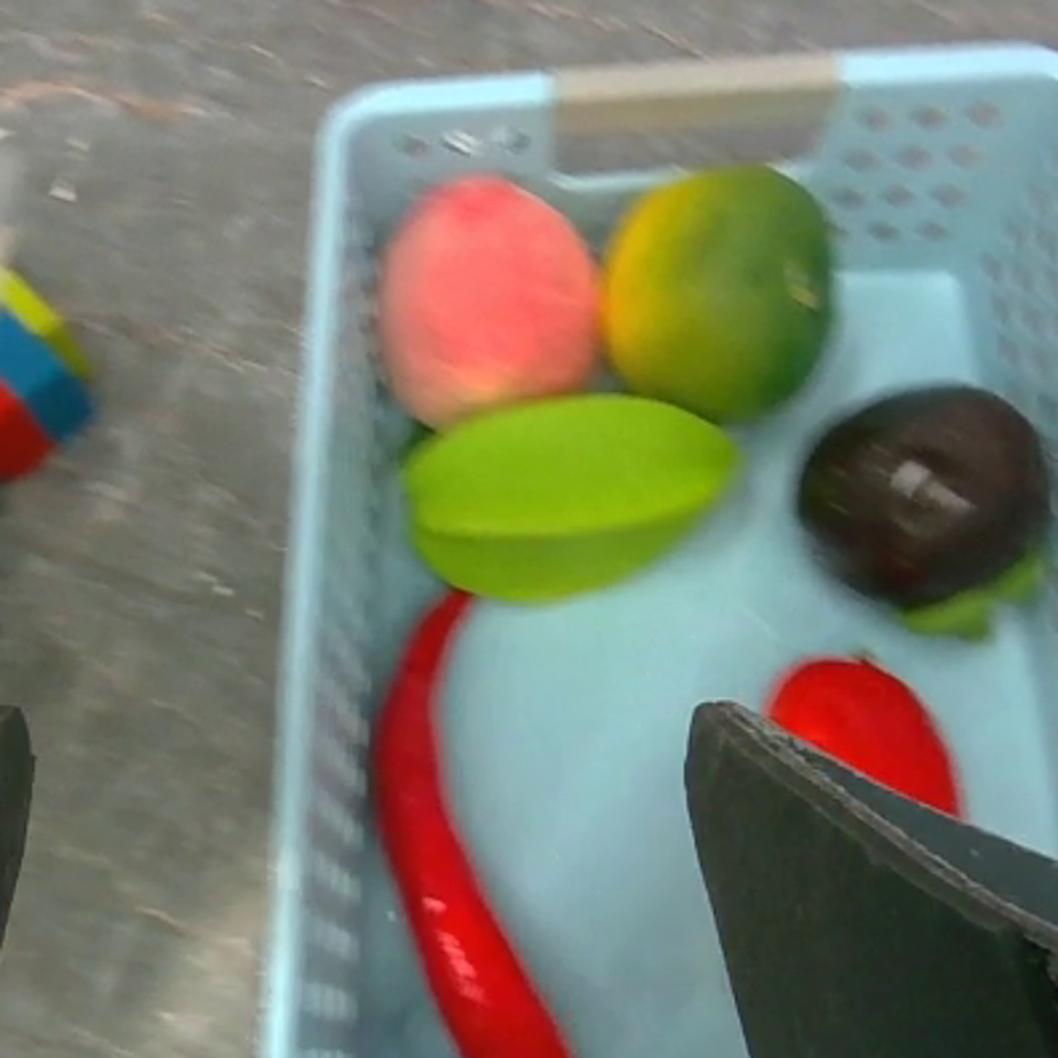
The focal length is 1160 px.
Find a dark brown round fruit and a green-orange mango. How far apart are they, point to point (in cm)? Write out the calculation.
Dark brown round fruit: at (923, 492), depth ≈ 29.8 cm
Green-orange mango: at (717, 289), depth ≈ 30.9 cm
Difference across the image ≈ 7.5 cm
Depth difference = 30.9 - 29.8 = 1.1 cm
Total distance = sqrt(difference across the image^2 + depth difference^2) = sqrt(7.5^2 + 1.1^2) = 7.6 cm
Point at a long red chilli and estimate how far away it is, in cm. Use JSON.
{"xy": [458, 885], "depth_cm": 30.0}
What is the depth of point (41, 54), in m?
0.47
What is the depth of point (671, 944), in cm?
31.5
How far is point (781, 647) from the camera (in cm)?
34.1
